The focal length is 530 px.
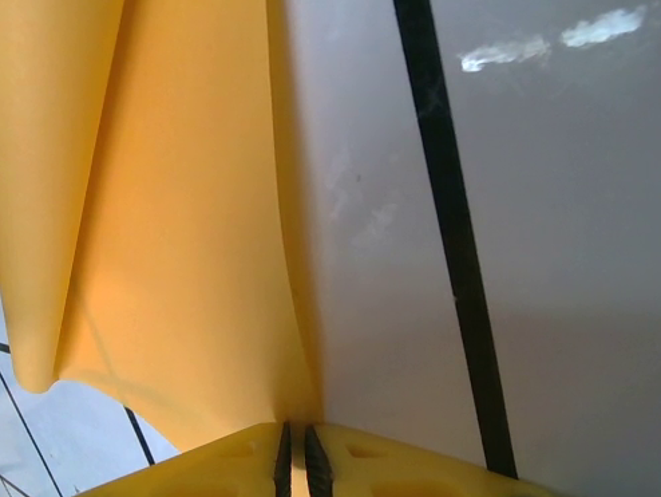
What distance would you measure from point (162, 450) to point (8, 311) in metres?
0.052

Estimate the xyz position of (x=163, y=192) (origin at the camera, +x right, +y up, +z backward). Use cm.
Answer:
(-2.8, 0.9, -8.7)

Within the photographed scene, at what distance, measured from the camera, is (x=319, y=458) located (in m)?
0.079

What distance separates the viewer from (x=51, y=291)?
0.105 metres

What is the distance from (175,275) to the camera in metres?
0.095

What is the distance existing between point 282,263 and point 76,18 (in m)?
0.042

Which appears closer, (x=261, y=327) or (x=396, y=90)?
(x=396, y=90)

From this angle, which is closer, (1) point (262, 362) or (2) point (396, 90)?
(2) point (396, 90)

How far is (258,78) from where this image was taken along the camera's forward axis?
0.066 m

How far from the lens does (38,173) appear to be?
81 mm

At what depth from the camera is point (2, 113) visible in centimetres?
7.3

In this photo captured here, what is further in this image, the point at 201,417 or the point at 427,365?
the point at 201,417

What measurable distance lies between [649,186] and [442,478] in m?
0.044

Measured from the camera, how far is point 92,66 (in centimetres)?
7.1

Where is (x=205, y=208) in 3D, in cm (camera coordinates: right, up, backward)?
(-2.0, 0.6, -8.3)

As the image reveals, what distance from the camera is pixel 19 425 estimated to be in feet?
0.695

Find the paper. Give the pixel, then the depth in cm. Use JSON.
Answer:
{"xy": [161, 193], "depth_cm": 8.8}

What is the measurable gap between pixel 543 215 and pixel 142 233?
0.070 meters
